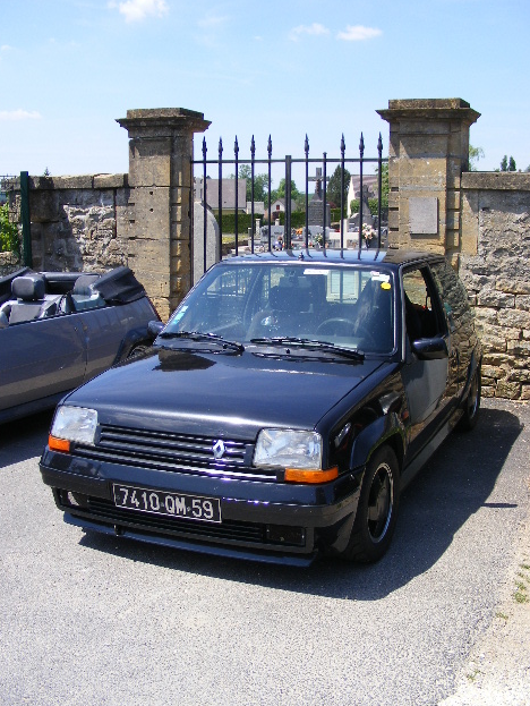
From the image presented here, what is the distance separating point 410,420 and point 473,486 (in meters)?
1.19

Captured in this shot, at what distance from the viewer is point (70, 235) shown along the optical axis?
10532mm

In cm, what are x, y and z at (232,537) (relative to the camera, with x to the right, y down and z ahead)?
(-15, 87, 386)

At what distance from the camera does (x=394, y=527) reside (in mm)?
4456

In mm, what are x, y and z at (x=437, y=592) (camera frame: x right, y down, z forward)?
(833, 1152, 3959)

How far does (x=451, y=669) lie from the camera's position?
3265 mm

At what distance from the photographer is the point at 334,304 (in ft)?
16.2

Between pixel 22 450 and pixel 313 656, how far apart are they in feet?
12.3

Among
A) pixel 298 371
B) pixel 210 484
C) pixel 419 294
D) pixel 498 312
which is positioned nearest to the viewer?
pixel 210 484

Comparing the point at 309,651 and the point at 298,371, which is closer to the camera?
the point at 309,651

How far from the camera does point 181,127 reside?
9446 millimetres

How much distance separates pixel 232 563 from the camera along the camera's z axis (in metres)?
4.25

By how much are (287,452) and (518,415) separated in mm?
4557

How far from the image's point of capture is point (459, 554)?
4.42 meters

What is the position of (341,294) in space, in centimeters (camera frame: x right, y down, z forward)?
(47, -36, 502)

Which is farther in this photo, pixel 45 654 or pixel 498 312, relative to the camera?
pixel 498 312

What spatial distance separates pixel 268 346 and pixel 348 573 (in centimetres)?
137

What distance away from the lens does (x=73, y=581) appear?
405cm

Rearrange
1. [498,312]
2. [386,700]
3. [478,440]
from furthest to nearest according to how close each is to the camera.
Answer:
1. [498,312]
2. [478,440]
3. [386,700]

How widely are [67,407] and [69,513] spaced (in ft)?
1.89

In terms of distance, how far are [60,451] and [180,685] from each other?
1.50 metres

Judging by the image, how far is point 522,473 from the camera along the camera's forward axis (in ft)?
19.5

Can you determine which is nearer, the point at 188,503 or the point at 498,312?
the point at 188,503
